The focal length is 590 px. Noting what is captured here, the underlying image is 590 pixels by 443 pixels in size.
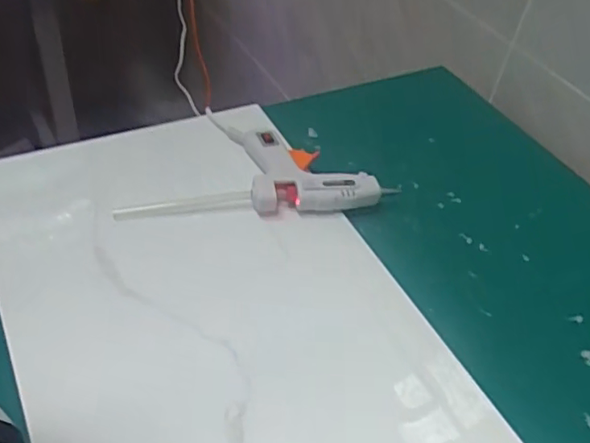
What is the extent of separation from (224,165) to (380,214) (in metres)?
0.159

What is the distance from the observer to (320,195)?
536mm

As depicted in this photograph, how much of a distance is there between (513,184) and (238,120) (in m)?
0.351

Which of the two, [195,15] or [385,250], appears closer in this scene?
[385,250]

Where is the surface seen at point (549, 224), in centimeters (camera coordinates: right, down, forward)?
(23.9, 0.3, 55.9)

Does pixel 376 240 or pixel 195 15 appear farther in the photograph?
pixel 195 15

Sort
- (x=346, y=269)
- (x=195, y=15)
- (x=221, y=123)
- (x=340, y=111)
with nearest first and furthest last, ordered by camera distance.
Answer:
(x=346, y=269) < (x=221, y=123) < (x=340, y=111) < (x=195, y=15)

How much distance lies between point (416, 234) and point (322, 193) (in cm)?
10.3

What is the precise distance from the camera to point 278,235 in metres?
0.528

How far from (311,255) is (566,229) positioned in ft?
0.788

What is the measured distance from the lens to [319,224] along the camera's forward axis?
54.1cm

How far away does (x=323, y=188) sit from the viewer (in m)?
0.534

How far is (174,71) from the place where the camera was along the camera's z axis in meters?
1.525

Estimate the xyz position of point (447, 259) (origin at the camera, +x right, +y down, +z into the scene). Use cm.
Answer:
(14.2, 3.5, 55.0)

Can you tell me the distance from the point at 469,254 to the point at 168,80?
47.06 inches

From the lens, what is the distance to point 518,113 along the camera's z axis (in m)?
0.734

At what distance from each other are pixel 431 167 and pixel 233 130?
25.6cm

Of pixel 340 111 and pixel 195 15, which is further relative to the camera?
pixel 195 15

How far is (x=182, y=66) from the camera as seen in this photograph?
152.1cm

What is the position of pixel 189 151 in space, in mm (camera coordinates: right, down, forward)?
(-105, -70, 593)

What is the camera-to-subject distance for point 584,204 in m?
0.595

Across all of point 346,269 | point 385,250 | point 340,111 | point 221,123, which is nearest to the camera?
point 346,269

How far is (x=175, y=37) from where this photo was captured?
1468mm
